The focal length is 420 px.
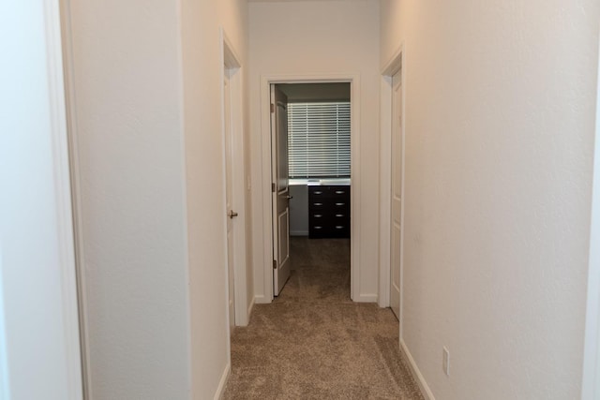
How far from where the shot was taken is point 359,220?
3.79 metres

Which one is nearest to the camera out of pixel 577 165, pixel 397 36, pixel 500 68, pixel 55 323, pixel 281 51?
pixel 55 323

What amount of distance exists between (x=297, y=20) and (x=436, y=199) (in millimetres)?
2337

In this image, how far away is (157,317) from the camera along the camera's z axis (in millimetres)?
1715

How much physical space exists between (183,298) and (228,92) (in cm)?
188

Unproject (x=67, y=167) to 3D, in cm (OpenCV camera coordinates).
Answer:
(-36, -5, 66)

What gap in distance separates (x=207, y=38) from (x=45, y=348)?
5.99 feet

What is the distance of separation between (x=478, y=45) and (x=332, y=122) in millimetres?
5698

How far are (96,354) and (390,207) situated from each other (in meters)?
2.56

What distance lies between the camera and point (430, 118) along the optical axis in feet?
7.13

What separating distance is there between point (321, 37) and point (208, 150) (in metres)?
2.09

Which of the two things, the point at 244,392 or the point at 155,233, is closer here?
the point at 155,233

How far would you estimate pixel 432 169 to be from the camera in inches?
84.6

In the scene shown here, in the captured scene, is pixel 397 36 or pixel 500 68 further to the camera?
pixel 397 36

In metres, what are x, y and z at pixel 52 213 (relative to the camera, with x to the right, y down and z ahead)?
(-0.36, 0.02, 0.60)

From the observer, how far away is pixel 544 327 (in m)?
1.16

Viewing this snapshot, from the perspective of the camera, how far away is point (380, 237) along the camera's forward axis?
372 cm

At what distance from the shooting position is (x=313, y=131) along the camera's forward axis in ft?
23.8

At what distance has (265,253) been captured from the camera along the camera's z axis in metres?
3.85

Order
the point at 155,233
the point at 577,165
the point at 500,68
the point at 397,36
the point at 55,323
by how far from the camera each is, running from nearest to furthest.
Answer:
the point at 55,323, the point at 577,165, the point at 500,68, the point at 155,233, the point at 397,36

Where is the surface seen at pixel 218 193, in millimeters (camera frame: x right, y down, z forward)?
(-450, -36, 2318)

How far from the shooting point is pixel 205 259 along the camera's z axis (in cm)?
201
